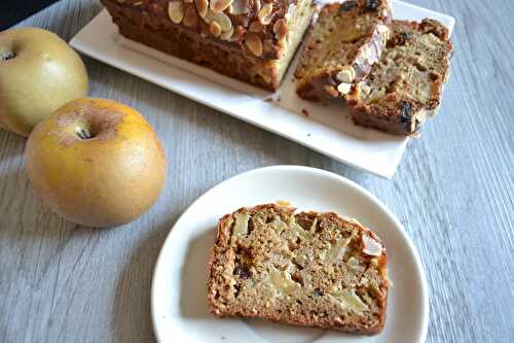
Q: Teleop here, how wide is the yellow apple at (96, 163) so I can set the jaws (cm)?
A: Approximately 7.8 centimeters.
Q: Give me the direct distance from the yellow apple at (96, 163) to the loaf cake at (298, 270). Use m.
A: My estimate is 0.122 meters.
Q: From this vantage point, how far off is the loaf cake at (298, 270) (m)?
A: It's about 0.398 meters away.
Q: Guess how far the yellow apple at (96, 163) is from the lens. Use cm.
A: Roughly 39.7 centimeters.
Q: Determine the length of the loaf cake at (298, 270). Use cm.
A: 9.5 centimeters or so.
